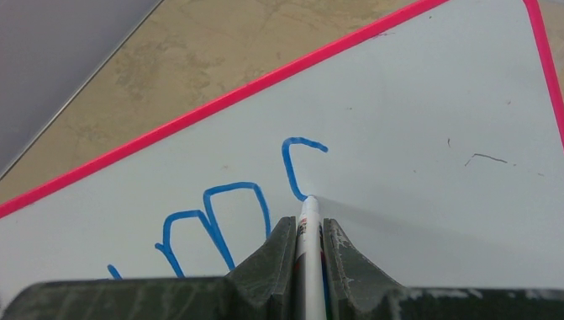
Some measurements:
How much farther from the camera is point (x=129, y=131) than point (x=217, y=103)?
Point (x=129, y=131) is farther by 14.3 in.
I need to know which is nearer the camera, point (x=66, y=94) or point (x=181, y=168).
Point (x=181, y=168), it seems.
Which is closer to where the photo was taken from, point (x=96, y=278) or point (x=5, y=144)?
Going with point (x=96, y=278).
Estimate the camera's range to point (x=46, y=240).
7.5 in.
how far point (x=46, y=240) from point (x=181, y=168)
It comes to 3.1 in.
Please estimate how far point (x=5, y=144) lies from point (x=217, y=103).
Close to 23.8 in.
